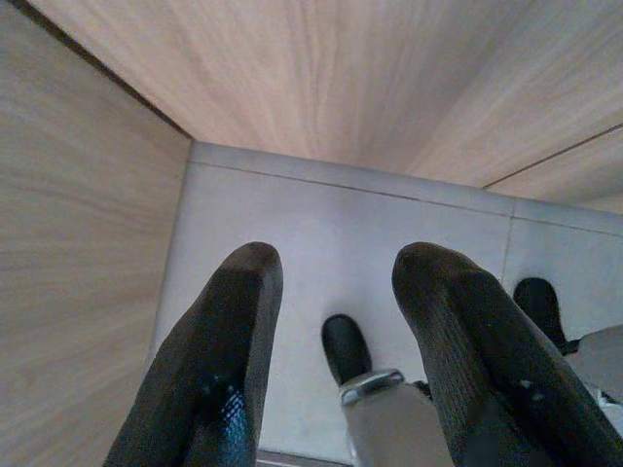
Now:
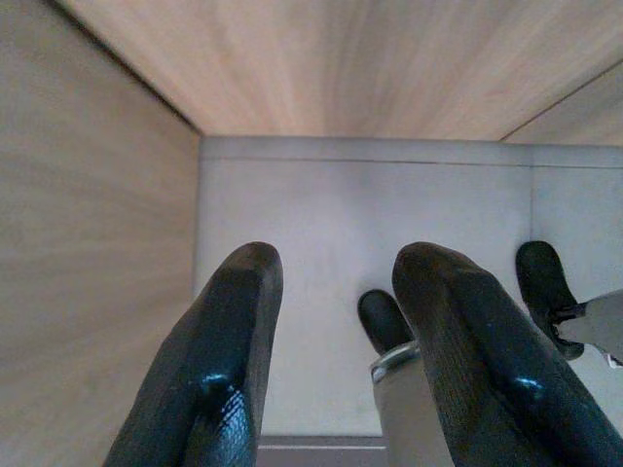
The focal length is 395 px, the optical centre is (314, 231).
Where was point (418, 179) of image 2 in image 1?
[398, 213]
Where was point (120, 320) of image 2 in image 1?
[73, 316]
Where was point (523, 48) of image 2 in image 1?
[490, 114]
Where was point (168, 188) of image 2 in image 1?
[147, 190]
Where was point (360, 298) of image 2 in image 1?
[325, 321]
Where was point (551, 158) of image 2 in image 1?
[533, 211]
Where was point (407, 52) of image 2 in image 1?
[379, 101]
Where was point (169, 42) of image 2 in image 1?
[150, 61]
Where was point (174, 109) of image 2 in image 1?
[164, 115]
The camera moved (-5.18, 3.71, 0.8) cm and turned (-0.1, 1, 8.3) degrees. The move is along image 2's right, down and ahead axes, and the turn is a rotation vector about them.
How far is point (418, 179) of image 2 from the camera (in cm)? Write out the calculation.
Match in image 1: (398, 213)
Lens distortion: small
With the camera's turn undone = (398, 213) rotated by (0.1, -1, -8.3) degrees = (387, 201)
Disparity in x = 387 − 418 = -31 px
Pixels from centre = 387 − 314 = 73 px
Depth = (focal length × move right − pixels from centre × move ahead) ÷ disparity = (395 × (-5.18) − 73 × 0.8) ÷ (-31) = (-2046.1 − 58.4) ÷ (-31) = -2104.5 ÷ (-31) = 67.9 cm
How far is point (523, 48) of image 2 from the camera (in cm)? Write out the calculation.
Match in image 1: (490, 114)
Lens distortion: small
With the camera's turn undone = (490, 114) rotated by (0.1, -1, -8.3) degrees = (463, 91)
Disparity in x = 463 − 523 = -60 px
Pixels from centre = 463 − 314 = 149 px
Depth = (focal length × move right − pixels from centre × move ahead) ÷ disparity = (395 × (-5.18) − 149 × 0.8) ÷ (-60) = (-2046.1 − 119.2) ÷ (-60) = -2165.3 ÷ (-60) = 36.1 cm
